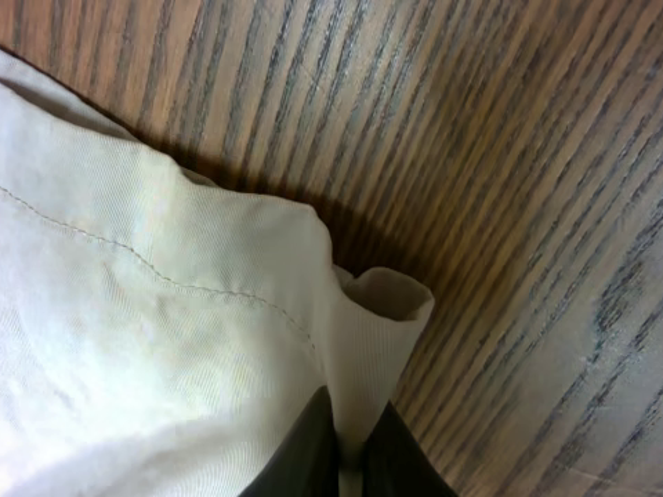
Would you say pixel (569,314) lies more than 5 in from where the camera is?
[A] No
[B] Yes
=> [A]
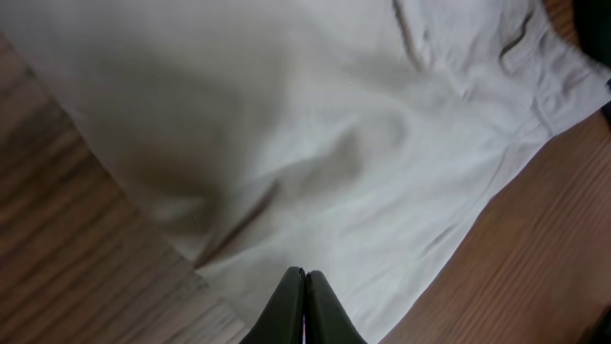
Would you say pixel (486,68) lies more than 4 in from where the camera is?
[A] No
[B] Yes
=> [B]
